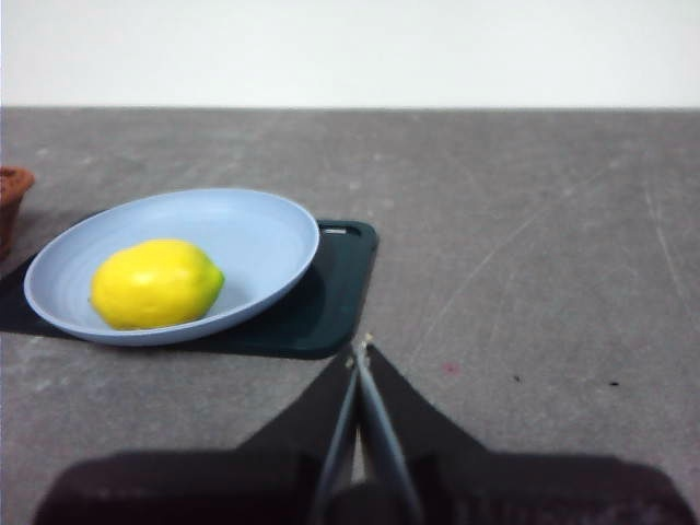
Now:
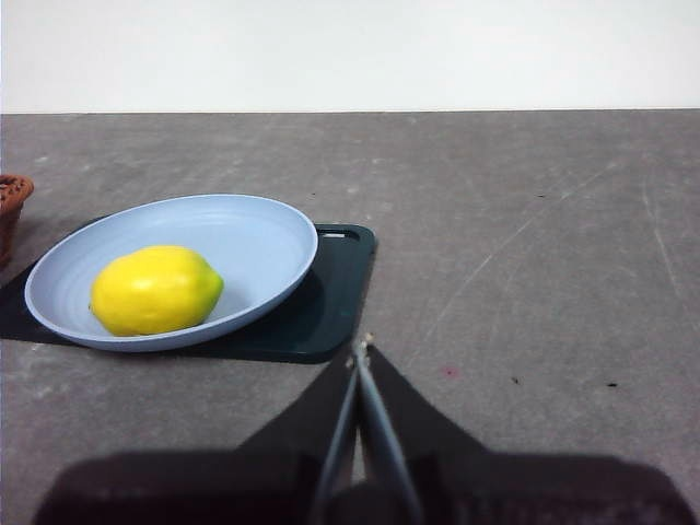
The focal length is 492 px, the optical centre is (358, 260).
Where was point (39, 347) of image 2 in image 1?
[39, 340]
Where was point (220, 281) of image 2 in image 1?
[220, 275]
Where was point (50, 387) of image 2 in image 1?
[50, 381]
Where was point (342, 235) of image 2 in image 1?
[344, 231]
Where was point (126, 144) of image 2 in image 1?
[126, 138]
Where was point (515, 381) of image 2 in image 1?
[516, 379]
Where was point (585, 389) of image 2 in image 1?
[587, 388]
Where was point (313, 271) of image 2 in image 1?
[314, 267]
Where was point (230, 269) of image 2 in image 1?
[230, 264]
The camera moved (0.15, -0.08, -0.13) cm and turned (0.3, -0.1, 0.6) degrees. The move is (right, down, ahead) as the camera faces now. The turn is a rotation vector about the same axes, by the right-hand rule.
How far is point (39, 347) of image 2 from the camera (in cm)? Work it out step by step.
Same point in image 1: (39, 340)
Lens distortion: small
Corrected for the turn = (39, 340) rotated by (-0.3, 0.1, -0.6) degrees = (41, 346)
Shift in x = 41 - 39 = 2 px, too small to triangulate
Depth by eye ≈ 32.4 cm
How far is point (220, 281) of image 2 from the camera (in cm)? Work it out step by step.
Same point in image 1: (220, 275)
Lens distortion: small
Corrected for the turn = (220, 275) rotated by (-0.3, 0.1, -0.6) degrees = (221, 279)
Shift in y = 279 - 281 = -2 px, too small to triangulate
Depth by eye ≈ 31.2 cm
